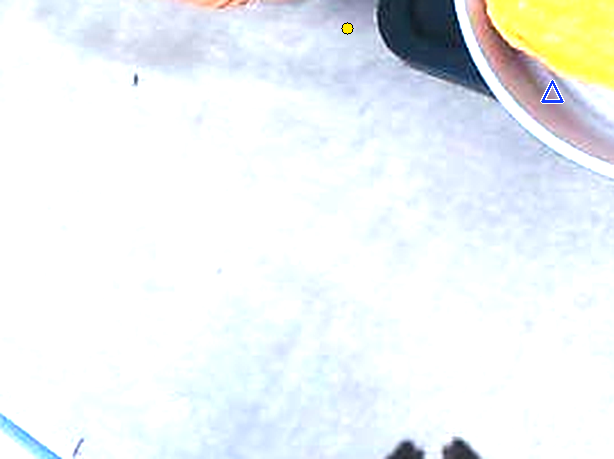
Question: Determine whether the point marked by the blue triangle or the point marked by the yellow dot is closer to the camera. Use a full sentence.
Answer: Of the two, the point marked by the blue triangle and the point marked by the yellow dot, the one nearest the camera is the point marked by the blue triangle.

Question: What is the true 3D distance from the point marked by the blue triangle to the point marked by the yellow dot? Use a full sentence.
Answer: The actual distance between the point marked by the blue triangle and the point marked by the yellow dot is close to 10.5 cm.

